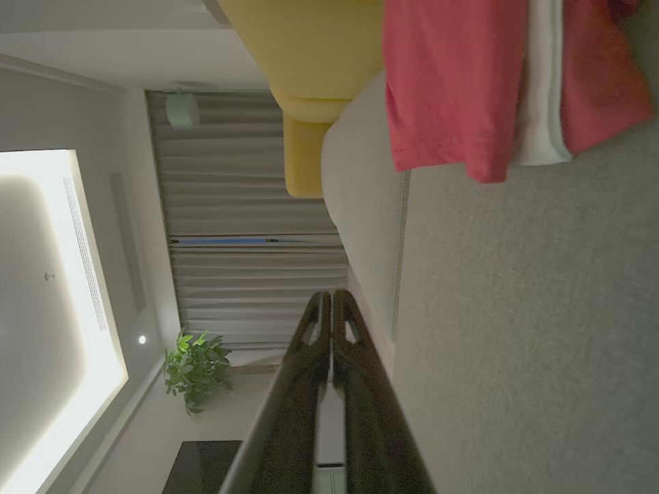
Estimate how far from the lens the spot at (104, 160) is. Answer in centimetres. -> About 311.3 cm from the camera.
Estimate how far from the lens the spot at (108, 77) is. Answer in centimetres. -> It's 273.7 cm away.
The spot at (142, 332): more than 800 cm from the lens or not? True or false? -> False
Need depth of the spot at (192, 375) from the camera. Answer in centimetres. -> The spot at (192, 375) sits about 319.2 cm away.
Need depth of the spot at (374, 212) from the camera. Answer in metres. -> Estimated at 0.660 m.
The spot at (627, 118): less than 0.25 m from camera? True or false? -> True
